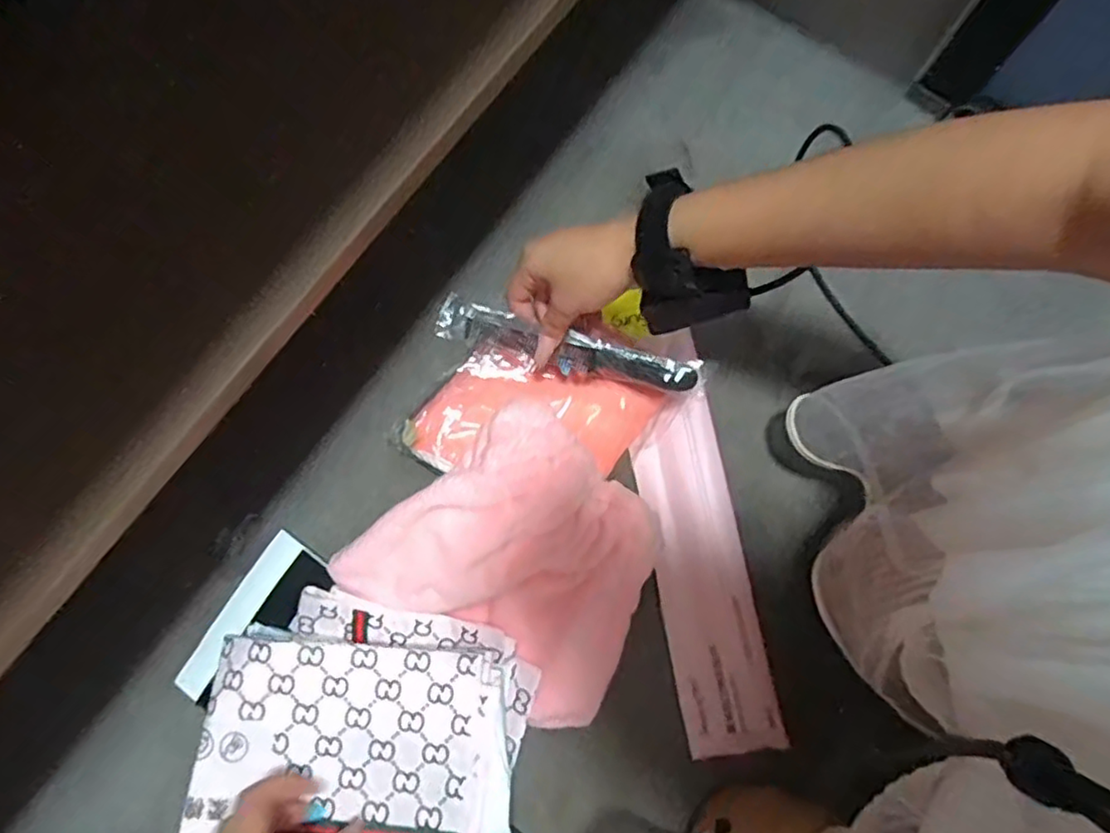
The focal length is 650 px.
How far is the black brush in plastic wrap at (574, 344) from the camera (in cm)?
48.7
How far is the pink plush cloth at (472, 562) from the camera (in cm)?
45.4
